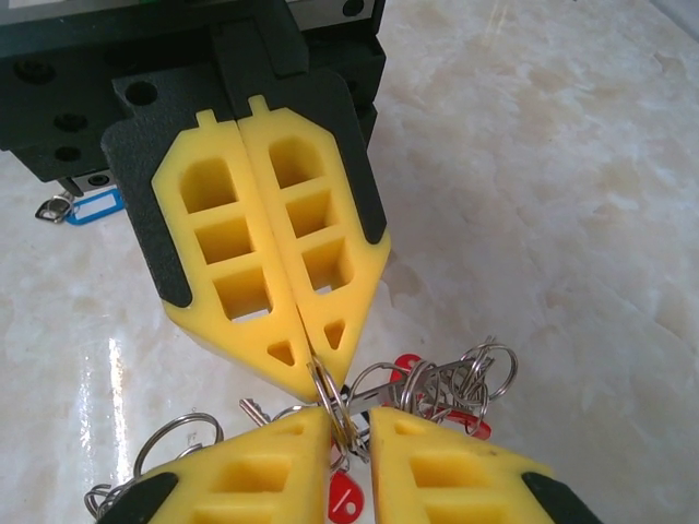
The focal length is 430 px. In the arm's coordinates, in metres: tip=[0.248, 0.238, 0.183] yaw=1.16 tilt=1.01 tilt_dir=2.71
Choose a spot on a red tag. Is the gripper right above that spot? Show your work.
Red tag: pixel (347, 500)
Where the gripper would land: (352, 431)
Gap right in the picture ~ 0.005 m
Gap up in the picture ~ -0.004 m
Picture right, in the arm's axes = (cos(yaw), sin(yaw)) = (cos(1.16), sin(1.16)) = (0.399, 0.917)
Picture up, in the arm's axes = (-sin(yaw), cos(yaw)) = (-0.917, 0.399)
Move = gap right * picture right + gap up * picture up = 0.005 * (0.399, 0.917) + (-0.004) * (-0.917, 0.399) = (0.006, 0.003) m
Goal = tip + move = (0.248, 0.238) + (0.006, 0.003) = (0.254, 0.241) m
Distance to move = sqrt(0.006**2 + 0.003**2) = 0.007 m
Lined up (within 0.02 m)? 0.007 < 0.02, so yes
